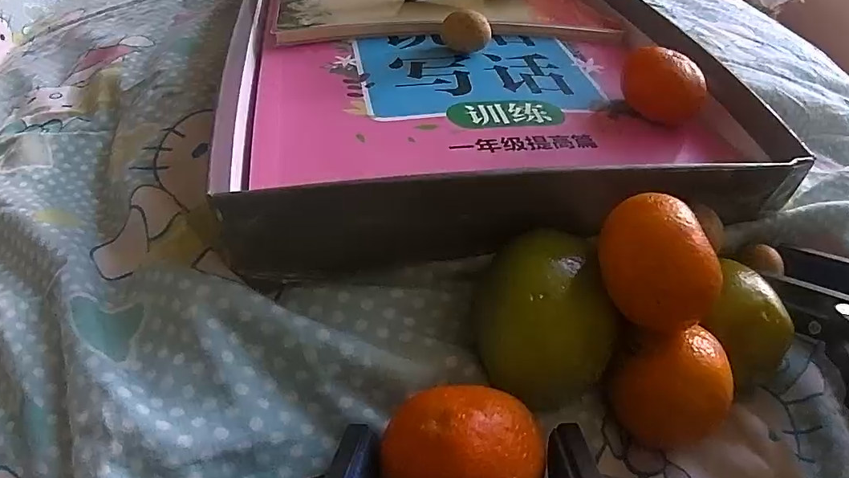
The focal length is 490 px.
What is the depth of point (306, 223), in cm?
12.3
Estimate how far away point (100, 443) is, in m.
0.091
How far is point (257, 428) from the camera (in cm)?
11.1
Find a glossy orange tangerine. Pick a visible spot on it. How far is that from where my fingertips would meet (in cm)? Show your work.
Where the fingertips would meet: at (464, 436), depth ≈ 13.1 cm
Glossy orange tangerine: at (463, 475), depth ≈ 9.5 cm
Forward = object depth − fingertip depth = 9.5 − 13.1 = -3.6 cm
Right of the fingertips ≈ 0.0 cm
Down from the fingertips ≈ -0.1 cm
Straight-line distance = √(forward² + right² + down²) = √((-3.6)² + 0.0² + (-0.1)²) = 3.6 cm
